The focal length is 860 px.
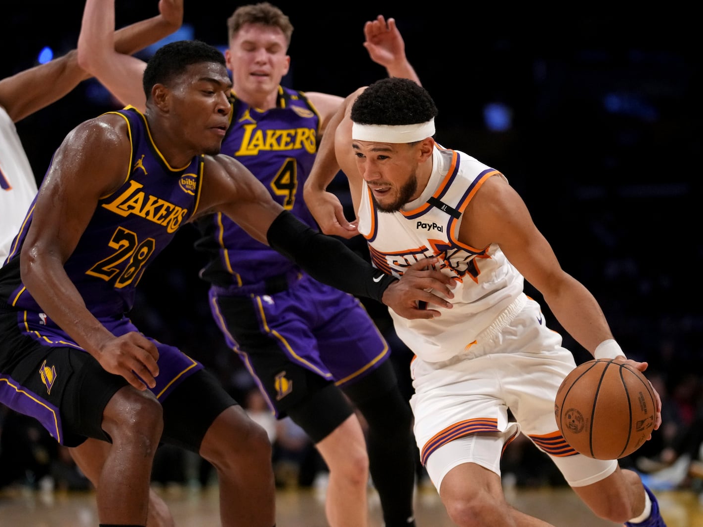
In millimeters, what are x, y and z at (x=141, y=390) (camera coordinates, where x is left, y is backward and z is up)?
(771, -3148, -468)

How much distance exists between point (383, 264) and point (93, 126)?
1.42 meters

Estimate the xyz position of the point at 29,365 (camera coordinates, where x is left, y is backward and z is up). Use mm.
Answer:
(1231, -3271, -389)

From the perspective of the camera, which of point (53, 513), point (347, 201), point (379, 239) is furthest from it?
point (347, 201)

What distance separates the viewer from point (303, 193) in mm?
4455

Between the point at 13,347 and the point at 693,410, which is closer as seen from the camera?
the point at 13,347

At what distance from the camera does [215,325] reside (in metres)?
13.4

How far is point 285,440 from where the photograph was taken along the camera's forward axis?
10.4 metres

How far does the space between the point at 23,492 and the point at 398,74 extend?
733 centimetres

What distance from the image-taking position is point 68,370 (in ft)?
10.4

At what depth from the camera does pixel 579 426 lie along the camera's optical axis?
11.2ft

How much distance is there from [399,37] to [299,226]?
1651 mm

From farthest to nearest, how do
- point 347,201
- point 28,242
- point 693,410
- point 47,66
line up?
point 347,201, point 693,410, point 47,66, point 28,242

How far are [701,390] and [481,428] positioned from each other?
29.3 feet

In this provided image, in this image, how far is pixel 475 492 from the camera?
3.39 meters

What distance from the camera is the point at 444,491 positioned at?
3.47 meters

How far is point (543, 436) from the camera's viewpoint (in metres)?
3.86

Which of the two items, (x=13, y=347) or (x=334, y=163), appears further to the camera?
(x=334, y=163)

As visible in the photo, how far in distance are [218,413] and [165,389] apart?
24 cm

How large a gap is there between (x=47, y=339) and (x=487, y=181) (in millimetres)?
1886

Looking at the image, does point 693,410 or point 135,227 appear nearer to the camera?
point 135,227

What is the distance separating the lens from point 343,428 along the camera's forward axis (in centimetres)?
475

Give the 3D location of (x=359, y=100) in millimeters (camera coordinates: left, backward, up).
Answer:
(-33, -3616, 688)
